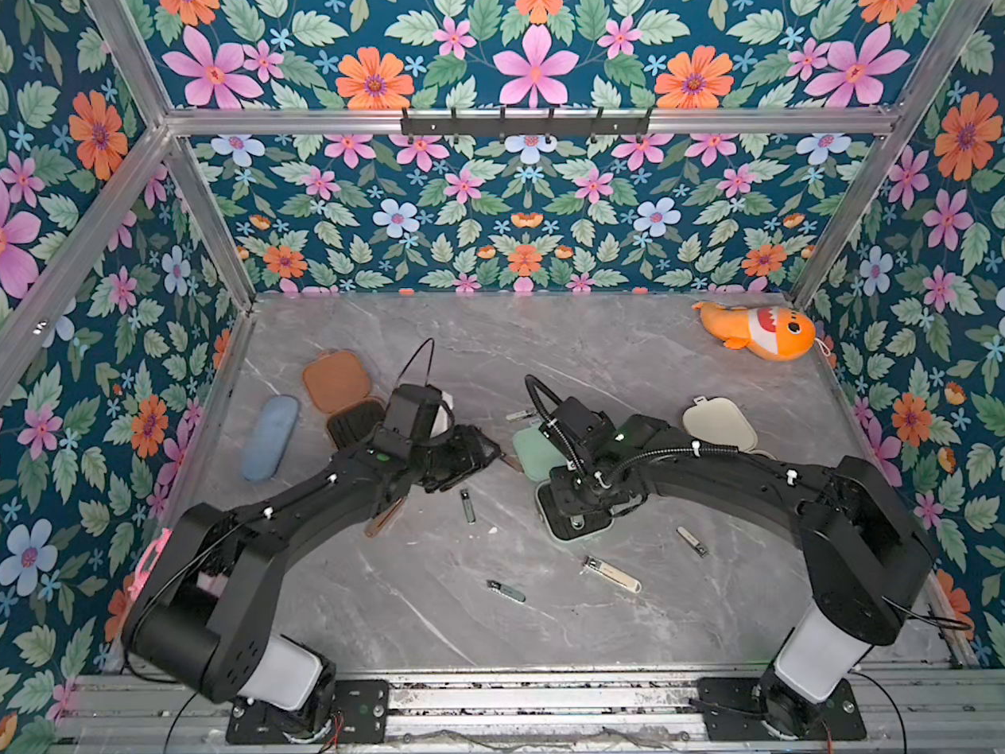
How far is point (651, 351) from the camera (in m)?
1.143
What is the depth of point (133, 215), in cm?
90.9
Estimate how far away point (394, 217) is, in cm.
111.5
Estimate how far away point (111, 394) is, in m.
0.867
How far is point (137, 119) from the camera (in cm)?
91.3
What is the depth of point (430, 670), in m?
0.799
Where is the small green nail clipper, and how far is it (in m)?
(508, 591), 0.851 m
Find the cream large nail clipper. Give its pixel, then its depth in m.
(595, 565), 0.867 m
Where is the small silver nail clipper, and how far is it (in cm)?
(693, 541), 89.2 cm
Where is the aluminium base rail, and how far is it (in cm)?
(93, 711), 76.9 cm
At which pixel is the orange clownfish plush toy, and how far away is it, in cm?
(770, 331), 105.7 cm
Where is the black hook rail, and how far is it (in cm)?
(502, 126), 94.0 cm
